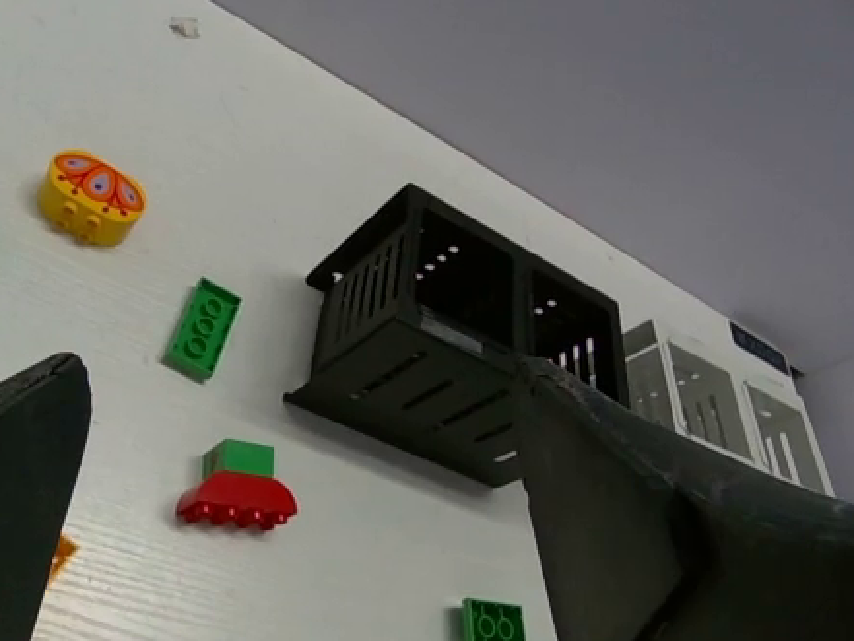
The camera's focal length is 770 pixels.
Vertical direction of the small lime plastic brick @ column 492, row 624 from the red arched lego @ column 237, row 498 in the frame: down
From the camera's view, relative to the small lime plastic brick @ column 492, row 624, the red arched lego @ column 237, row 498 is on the left.
